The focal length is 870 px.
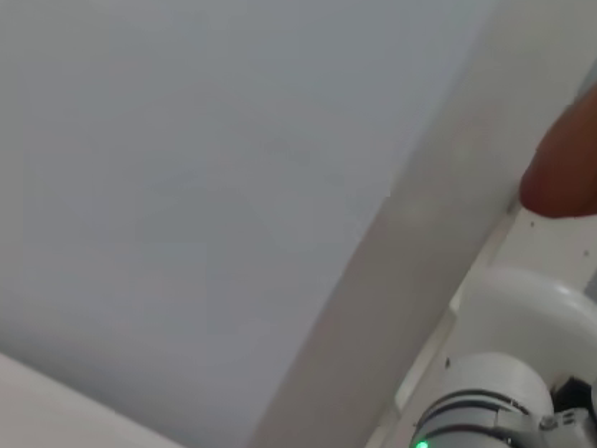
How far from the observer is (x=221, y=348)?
2.429 ft

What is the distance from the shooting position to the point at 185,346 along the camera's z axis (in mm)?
738

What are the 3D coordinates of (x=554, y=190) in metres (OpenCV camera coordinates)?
(0.212, -0.028, 0.731)

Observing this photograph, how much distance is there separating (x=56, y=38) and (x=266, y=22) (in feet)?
0.536

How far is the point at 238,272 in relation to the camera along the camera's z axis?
72.6 centimetres

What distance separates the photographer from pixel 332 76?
27.48 inches

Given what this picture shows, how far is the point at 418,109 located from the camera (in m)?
0.713

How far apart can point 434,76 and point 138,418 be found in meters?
0.379

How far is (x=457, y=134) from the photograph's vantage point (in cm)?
72.7

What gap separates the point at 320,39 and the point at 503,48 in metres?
0.150

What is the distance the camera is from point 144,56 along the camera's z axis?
0.687m

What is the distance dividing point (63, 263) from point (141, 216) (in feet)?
0.248

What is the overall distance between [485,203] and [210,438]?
0.311 meters

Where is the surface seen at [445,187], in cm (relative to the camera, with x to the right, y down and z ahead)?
(12.4, -3.1, 73.8)

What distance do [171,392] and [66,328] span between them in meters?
0.104

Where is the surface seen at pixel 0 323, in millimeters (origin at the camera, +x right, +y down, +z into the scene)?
(-247, 83, 728)

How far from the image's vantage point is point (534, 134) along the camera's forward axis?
2.398 ft

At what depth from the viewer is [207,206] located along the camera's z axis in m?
0.713
